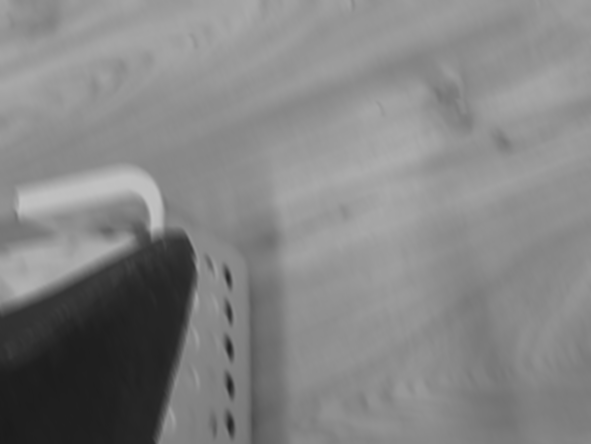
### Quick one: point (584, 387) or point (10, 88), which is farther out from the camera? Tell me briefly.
Between point (10, 88) and point (584, 387), the more distant from the lens is point (10, 88).

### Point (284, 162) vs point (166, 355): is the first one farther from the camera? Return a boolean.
true

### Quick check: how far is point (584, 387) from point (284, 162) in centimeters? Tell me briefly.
The distance separating point (584, 387) and point (284, 162) is roughly 16.8 cm.

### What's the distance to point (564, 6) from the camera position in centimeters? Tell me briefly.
Along the camera's viewing axis, point (564, 6) is 32.1 cm out.

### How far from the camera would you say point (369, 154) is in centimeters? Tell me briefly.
In camera coordinates, point (369, 154) has a depth of 34.4 cm.

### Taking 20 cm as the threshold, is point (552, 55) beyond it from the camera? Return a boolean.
true

